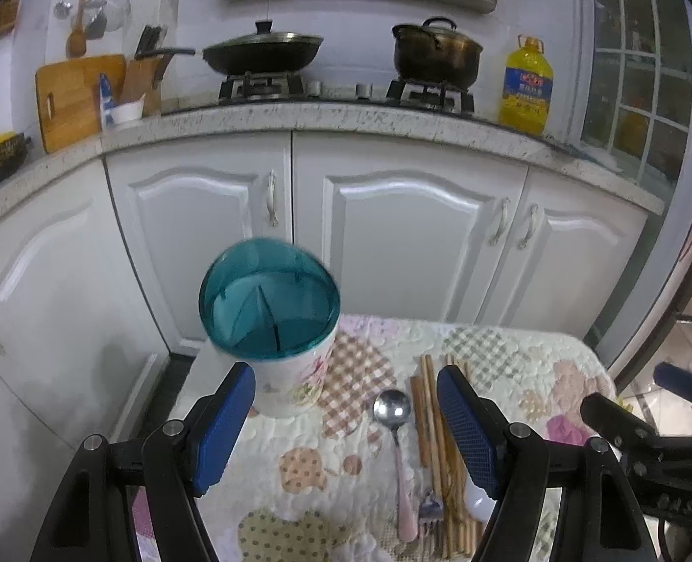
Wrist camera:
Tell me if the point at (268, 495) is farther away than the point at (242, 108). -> No
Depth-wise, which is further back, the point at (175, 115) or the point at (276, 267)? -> The point at (175, 115)
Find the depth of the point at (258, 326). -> Approximately 28.7 centimeters
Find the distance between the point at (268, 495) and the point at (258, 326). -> Approximately 16.5 centimeters
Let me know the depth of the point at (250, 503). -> Approximately 20.4 centimeters
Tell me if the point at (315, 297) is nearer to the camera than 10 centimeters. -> No
